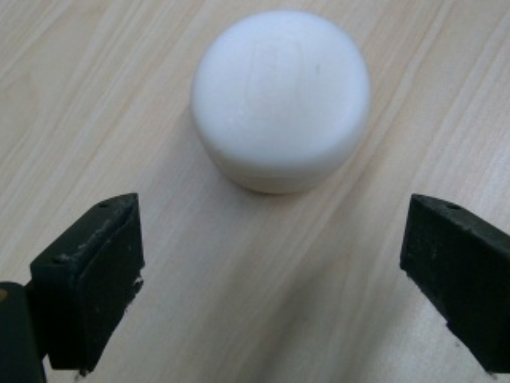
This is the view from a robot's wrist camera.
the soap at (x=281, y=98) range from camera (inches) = 5
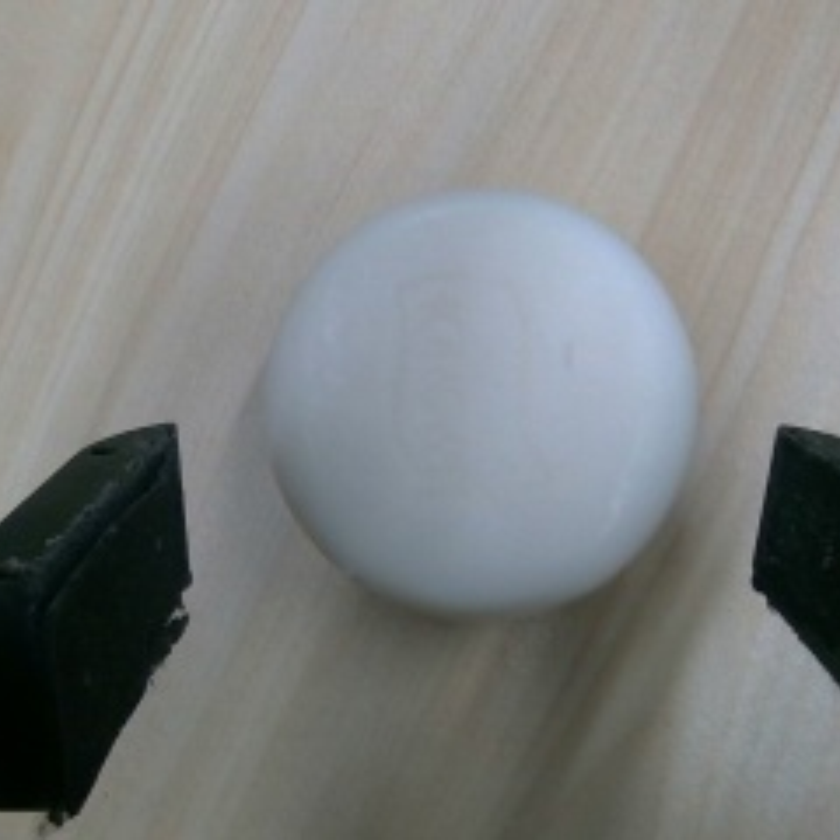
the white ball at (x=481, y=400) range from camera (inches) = 4
